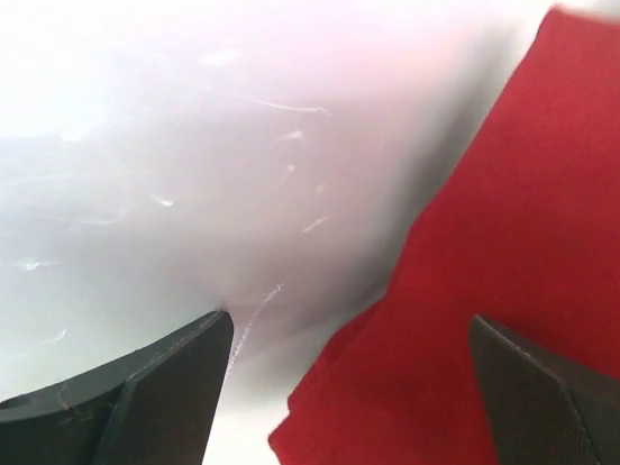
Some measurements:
how far left-right is the red cloth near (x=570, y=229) relative to the hand
(in centimeters) Format: JSON Positive means left.
=> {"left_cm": -6.9}
From the camera, how far is the red cloth (centimeters)? Format: JSON
=> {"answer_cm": 13.5}
